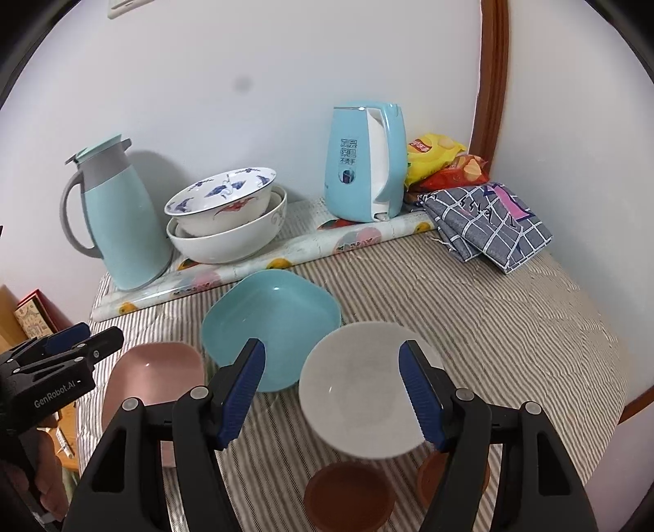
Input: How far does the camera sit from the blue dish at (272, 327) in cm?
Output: 28.0 cm
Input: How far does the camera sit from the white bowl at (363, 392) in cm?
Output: 22.1 cm
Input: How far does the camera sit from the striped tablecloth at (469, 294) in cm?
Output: 32.1 cm
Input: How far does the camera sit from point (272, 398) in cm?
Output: 22.8 cm
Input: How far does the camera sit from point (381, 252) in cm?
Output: 38.1 cm
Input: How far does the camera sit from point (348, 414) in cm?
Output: 20.2 cm
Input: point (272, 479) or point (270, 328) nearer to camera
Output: point (272, 479)
